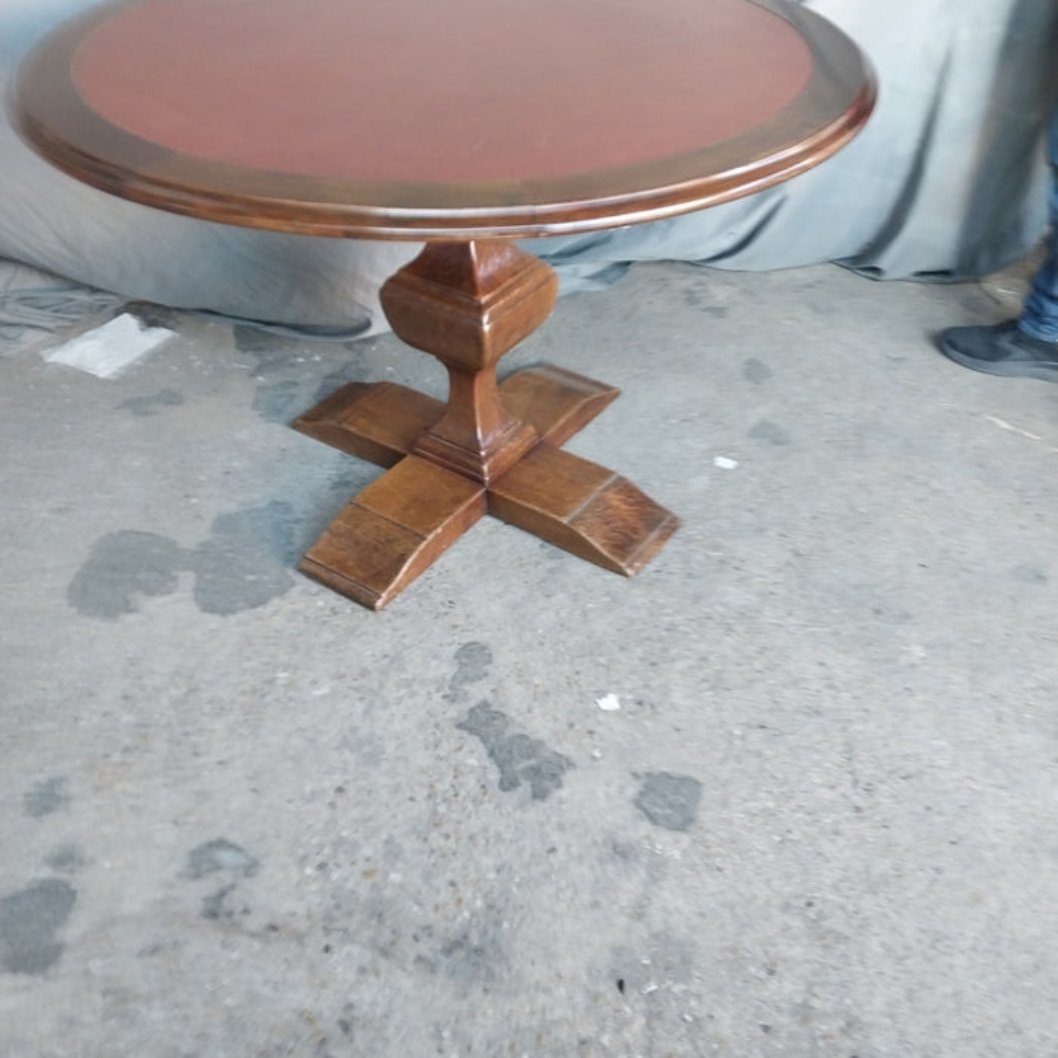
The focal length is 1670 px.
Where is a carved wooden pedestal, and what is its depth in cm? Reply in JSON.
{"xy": [472, 436], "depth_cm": 274.7}
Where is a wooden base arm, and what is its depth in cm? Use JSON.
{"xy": [582, 510], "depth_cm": 271.3}
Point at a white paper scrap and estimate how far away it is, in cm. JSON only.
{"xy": [109, 346], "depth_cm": 319.4}
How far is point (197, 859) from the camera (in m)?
2.282
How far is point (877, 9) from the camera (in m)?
3.170
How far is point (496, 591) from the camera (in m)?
2.663
